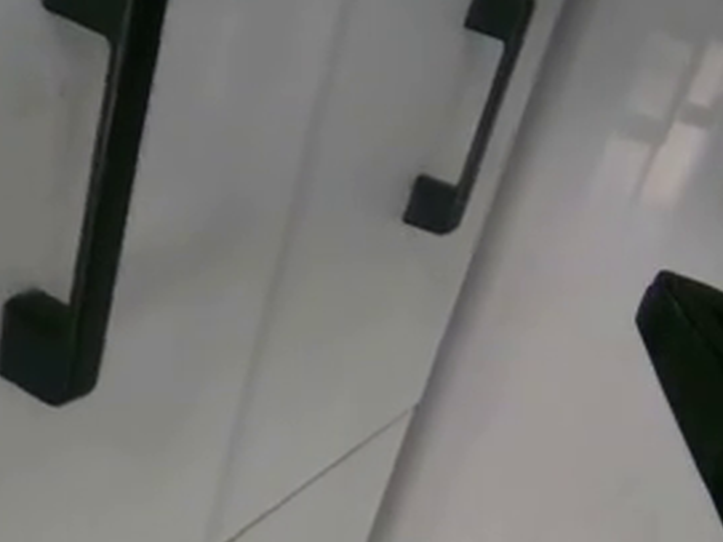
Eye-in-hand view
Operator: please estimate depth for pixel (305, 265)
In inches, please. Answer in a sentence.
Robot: Its depth is about 12 in.
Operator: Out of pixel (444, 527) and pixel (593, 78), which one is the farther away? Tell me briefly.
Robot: Pixel (444, 527), by depth.
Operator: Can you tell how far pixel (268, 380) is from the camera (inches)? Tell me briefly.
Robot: 13 in.
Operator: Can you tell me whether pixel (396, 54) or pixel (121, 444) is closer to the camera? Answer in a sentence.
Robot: The closer one is pixel (121, 444).
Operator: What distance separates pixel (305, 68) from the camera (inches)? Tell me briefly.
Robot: Close to 10 in.
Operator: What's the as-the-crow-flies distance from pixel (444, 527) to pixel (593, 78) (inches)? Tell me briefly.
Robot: Around 13 in, point to point.
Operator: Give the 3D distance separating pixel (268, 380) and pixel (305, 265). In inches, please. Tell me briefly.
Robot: Best guess: 2 in.
